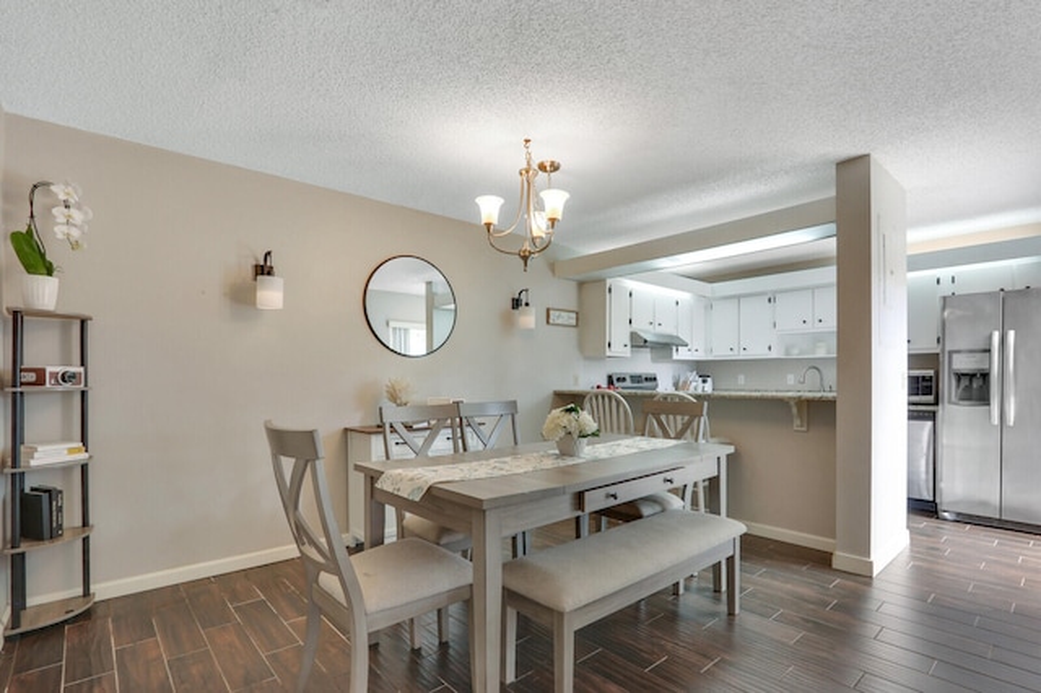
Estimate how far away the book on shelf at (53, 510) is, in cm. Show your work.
Opposite edges: (40, 485), (59, 537)
True span ~ 25.9 cm
Span in the image = sqrt((59 - 40)**2 + (537 - 485)**2) = 55 px
Focal length ~ 520 px
Distance from the camera = focal length * true span / span in the image = 520 * 25.9 / 55 = 244.9 cm
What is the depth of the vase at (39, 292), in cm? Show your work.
Opposite edges: (40, 274), (40, 310)
True span ~ 16.1 cm
Span in the image = 310 - 274 = 36 px
Distance from the camera = focal length * true span / span in the image = 520 * 16.1 / 36 = 232.6 cm
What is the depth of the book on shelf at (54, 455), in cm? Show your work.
Opposite edges: (20, 457), (87, 452)
True span ~ 31.2 cm
Span in the image = sqrt((87 - 20)**2 + (457 - 452)**2) = 67 px
Distance from the camera = focal length * true span / span in the image = 520 * 31.2 / 67 = 242.1 cm
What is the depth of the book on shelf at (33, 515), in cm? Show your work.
Opposite edges: (34, 490), (35, 541)
True span ~ 23.3 cm
Span in the image = sqrt((35 - 34)**2 + (541 - 490)**2) = 51 px
Distance from the camera = focal length * true span / span in the image = 520 * 23.3 / 51 = 237.6 cm
